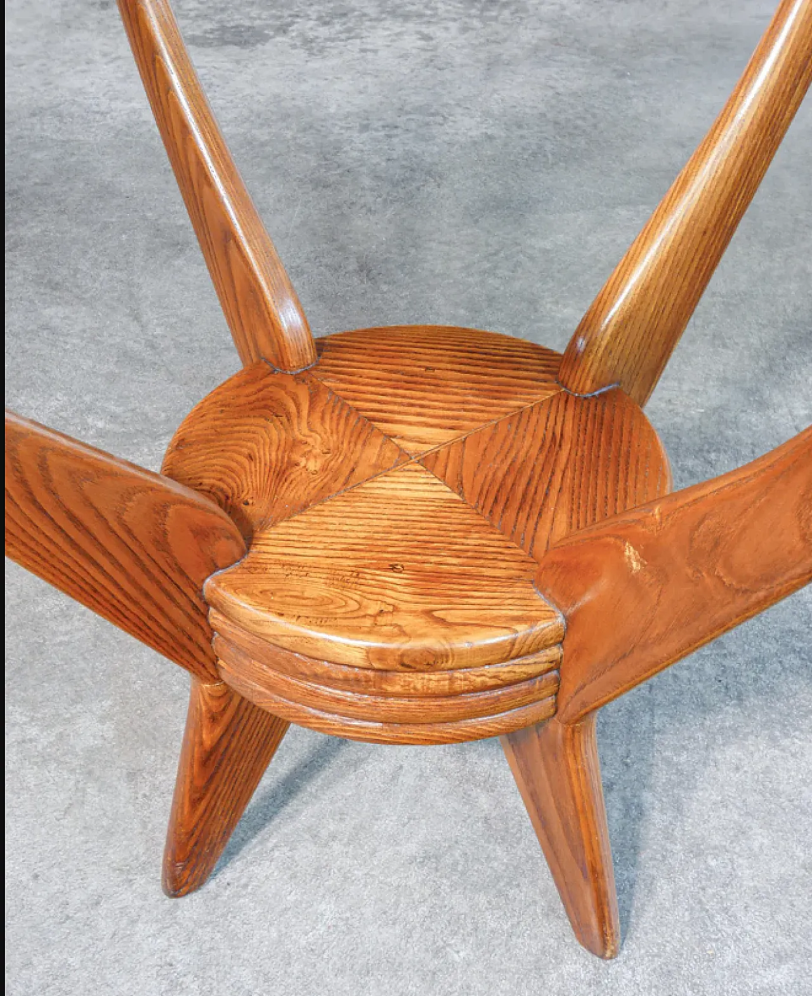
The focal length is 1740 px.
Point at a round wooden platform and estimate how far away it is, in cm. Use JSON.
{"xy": [406, 525], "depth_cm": 99.4}
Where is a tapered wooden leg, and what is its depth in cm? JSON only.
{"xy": [570, 823], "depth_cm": 104.3}
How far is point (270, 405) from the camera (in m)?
1.088
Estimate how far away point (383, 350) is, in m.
1.136
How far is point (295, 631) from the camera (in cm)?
93.3
